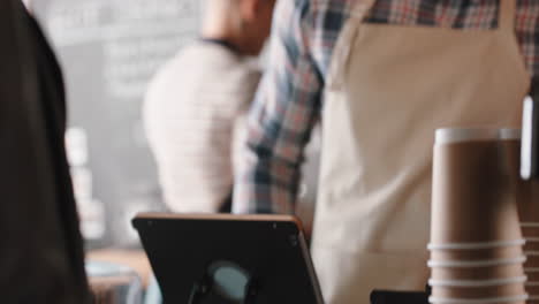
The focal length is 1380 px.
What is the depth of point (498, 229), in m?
1.331
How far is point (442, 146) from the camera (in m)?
1.358
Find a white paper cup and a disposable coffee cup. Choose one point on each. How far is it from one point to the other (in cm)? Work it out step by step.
White paper cup: pixel (480, 252), depth: about 131.9 cm
Disposable coffee cup: pixel (472, 189), depth: about 133.3 cm
Offset across the image: about 6.1 cm
Depth offset = 133.3 - 131.9 = 1.4 cm
Straight-line distance = sqrt(offset across the image^2 + depth offset^2) = sqrt(6.1^2 + 1.4^2) = 6.3 cm
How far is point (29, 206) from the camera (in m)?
1.068
